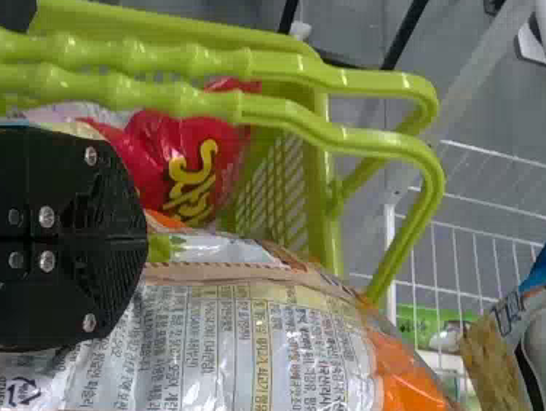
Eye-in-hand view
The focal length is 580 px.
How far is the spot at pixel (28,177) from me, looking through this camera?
Approximately 13.0 centimetres
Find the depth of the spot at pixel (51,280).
Approximately 13.7 centimetres
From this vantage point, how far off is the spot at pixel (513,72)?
Approximately 192.7 centimetres
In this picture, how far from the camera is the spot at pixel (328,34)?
Approximately 181.6 centimetres
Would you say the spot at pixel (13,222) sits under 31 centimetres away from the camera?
Yep
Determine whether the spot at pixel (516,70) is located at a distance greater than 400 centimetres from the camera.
Nope
